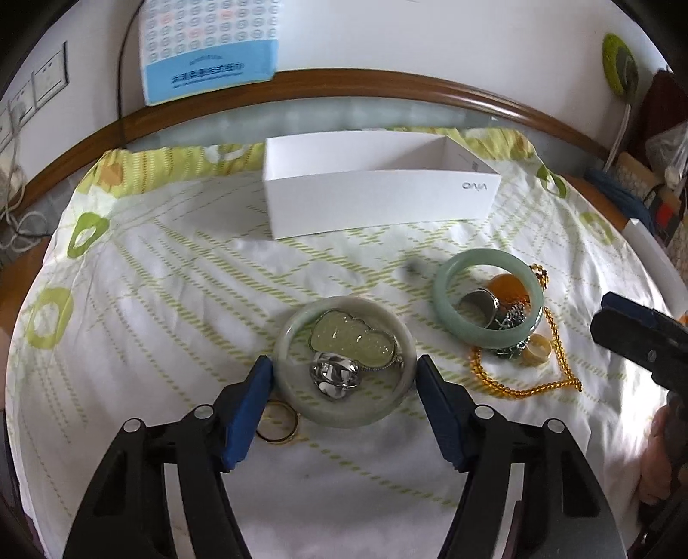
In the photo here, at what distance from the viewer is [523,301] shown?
0.139 m

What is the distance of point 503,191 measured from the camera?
25.4 centimetres

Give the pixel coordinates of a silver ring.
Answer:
(333, 379)

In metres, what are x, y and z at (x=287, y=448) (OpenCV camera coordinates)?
(-0.026, 0.069, 0.101)

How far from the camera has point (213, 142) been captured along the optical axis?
282mm

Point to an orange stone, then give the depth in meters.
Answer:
(509, 290), 0.147 meters

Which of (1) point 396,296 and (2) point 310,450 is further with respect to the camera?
(1) point 396,296

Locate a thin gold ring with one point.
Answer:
[279, 426]

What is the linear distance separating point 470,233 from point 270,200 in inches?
6.19

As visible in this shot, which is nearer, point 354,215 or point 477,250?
point 477,250

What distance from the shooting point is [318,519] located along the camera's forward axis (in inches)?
3.17

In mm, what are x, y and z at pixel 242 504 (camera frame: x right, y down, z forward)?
(-45, 93, 82)

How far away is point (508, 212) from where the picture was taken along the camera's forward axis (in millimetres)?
228

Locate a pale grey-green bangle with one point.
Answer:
[344,413]

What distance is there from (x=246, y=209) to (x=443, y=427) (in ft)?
0.689

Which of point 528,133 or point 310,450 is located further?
point 528,133

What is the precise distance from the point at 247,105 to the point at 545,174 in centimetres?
43.6

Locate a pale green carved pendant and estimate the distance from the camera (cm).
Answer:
(352,342), 13.0 cm

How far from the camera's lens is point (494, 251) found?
15.5 cm

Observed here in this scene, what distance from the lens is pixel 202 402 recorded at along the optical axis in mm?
110

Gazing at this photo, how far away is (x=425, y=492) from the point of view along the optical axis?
0.288 feet

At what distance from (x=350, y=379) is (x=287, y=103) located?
0.341 metres
